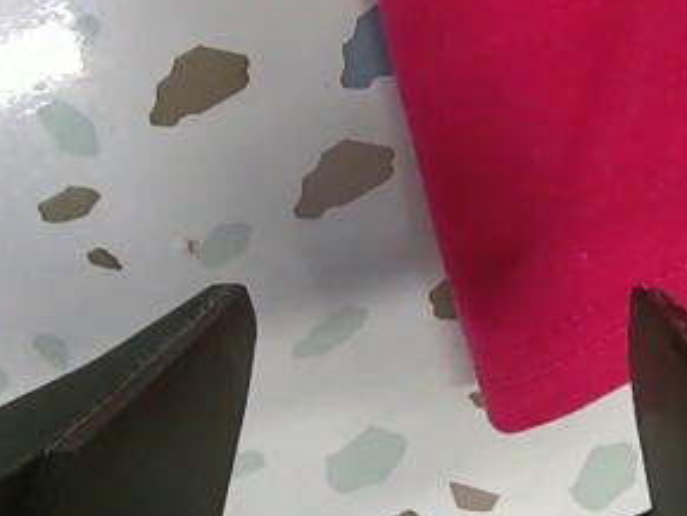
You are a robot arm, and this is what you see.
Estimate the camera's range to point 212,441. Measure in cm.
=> Looks like 13.4 cm.
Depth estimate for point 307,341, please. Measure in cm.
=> 19.0 cm.
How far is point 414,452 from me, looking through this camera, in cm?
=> Depth: 20.9 cm.
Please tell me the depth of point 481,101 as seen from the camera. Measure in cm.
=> Depth: 16.2 cm.
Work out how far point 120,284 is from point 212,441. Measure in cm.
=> Approximately 5.4 cm.
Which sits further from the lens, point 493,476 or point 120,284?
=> The more distant is point 493,476.
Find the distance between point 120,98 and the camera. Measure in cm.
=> Looks like 16.0 cm.
